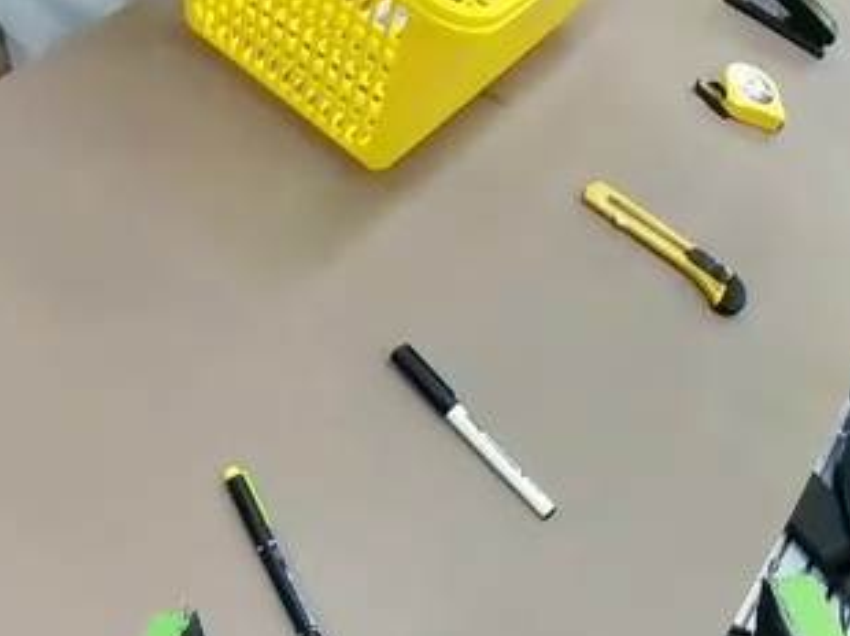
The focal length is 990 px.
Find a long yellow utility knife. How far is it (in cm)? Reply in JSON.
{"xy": [719, 286], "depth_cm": 71.4}
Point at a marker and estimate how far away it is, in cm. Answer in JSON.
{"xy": [407, 363], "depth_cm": 60.3}
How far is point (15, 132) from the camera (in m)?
0.604
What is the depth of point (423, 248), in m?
0.660
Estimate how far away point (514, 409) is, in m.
0.622
